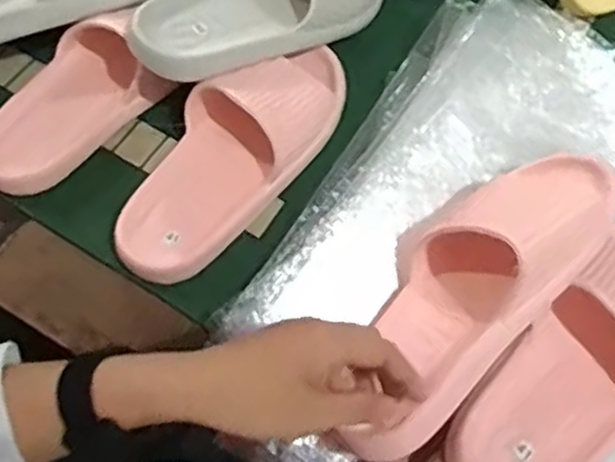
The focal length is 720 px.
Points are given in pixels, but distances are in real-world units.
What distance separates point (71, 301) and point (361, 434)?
0.253m

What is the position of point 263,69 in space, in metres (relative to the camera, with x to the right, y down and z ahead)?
(-0.037, -0.135, 0.599)

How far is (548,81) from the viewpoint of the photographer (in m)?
0.588

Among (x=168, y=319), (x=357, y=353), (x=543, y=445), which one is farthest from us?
(x=168, y=319)

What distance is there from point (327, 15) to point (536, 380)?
0.340 m

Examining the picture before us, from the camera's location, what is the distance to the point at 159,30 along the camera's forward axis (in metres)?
0.581

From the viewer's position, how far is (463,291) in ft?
1.645

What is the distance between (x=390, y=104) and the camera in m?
0.620

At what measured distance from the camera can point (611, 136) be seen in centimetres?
58.5

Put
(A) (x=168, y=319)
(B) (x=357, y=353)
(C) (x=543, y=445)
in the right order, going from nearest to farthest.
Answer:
1. (B) (x=357, y=353)
2. (C) (x=543, y=445)
3. (A) (x=168, y=319)

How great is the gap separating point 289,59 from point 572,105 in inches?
9.50

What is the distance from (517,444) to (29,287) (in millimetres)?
378

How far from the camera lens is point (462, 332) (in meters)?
0.478

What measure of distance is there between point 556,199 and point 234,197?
0.249 meters

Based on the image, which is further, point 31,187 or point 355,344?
point 31,187

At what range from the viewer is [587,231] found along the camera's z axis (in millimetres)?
466

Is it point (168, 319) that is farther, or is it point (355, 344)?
point (168, 319)

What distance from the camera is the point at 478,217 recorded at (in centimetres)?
48.1

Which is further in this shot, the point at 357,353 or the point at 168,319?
the point at 168,319

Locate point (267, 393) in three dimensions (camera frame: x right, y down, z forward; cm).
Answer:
(-2.1, 8.6, 38.8)

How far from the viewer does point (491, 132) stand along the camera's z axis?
570 millimetres

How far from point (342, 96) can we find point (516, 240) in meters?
0.233

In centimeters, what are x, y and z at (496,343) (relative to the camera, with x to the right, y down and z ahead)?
(12.1, 7.2, 46.1)
